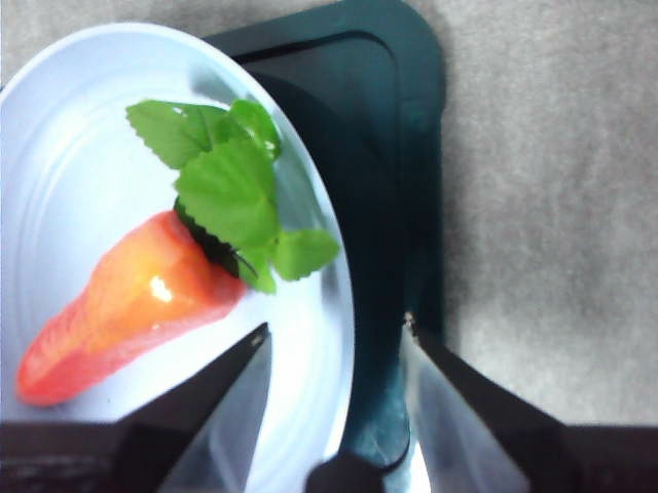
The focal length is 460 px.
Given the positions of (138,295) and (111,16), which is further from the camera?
(111,16)

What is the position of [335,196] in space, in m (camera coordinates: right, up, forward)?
(0.000, 0.016, 0.153)

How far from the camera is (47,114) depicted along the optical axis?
0.19 meters

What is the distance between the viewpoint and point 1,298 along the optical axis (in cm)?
21.5

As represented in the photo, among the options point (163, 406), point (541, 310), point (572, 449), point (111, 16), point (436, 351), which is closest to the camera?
point (572, 449)

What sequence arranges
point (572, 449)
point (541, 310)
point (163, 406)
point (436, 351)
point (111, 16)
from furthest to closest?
point (111, 16) → point (541, 310) → point (436, 351) → point (163, 406) → point (572, 449)

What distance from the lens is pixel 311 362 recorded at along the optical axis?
0.15 meters

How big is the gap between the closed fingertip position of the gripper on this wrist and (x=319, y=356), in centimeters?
2.9

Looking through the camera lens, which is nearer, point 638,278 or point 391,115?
point 638,278

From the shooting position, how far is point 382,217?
0.15 m

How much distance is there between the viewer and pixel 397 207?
5.64 inches

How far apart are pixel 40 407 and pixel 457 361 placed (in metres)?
0.20

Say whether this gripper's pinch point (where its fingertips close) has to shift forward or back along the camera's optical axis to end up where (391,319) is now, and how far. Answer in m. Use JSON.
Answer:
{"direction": "forward", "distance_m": 0.025}

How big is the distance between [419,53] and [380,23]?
0.02 metres

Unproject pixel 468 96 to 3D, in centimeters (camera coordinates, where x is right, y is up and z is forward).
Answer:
(3.9, 4.4, 13.8)

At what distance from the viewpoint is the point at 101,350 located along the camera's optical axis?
0.534 ft

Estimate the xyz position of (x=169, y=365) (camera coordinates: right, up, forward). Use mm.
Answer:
(-68, -49, 188)

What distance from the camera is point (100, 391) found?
206mm

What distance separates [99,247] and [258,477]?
11.8 cm

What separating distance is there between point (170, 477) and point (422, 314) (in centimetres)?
8.8

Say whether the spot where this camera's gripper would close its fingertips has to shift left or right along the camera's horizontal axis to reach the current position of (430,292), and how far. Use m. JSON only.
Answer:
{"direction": "right", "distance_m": 0.027}

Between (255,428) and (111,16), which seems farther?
(111,16)

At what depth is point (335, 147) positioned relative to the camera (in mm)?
151

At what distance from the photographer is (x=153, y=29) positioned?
14.4 cm

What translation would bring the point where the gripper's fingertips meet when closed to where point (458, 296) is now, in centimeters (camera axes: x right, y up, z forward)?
(3.6, 1.4, 1.9)

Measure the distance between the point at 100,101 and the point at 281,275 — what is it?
0.378 feet
